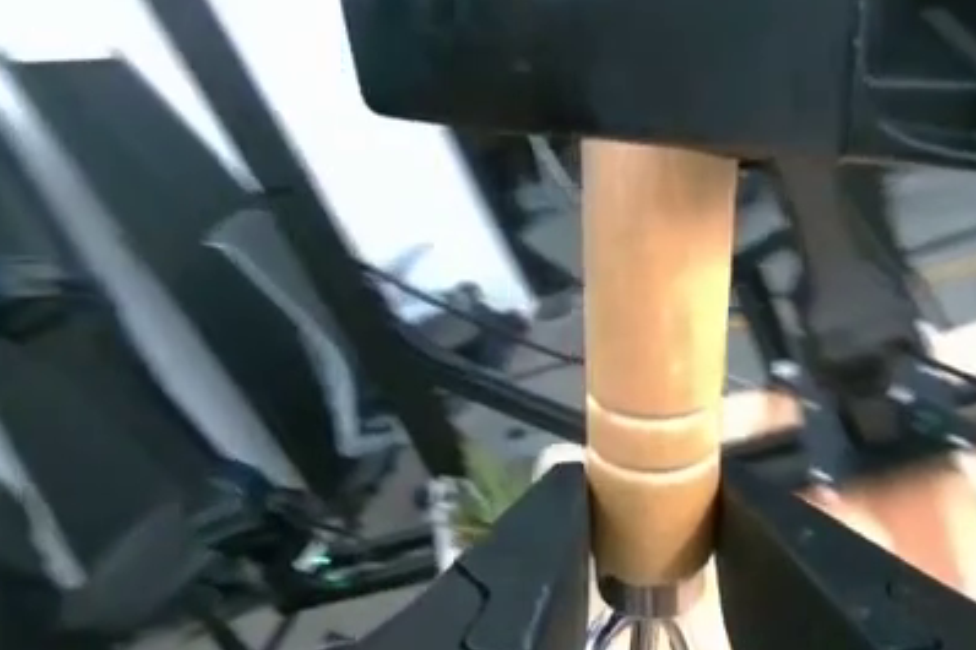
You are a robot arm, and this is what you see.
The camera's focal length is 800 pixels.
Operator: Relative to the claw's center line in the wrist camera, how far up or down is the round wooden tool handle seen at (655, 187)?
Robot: Just 4.3 centimeters up.
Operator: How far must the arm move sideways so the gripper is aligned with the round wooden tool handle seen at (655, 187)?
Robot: 0.3 centimeters to the left to line up with the round wooden tool handle seen at (655, 187).
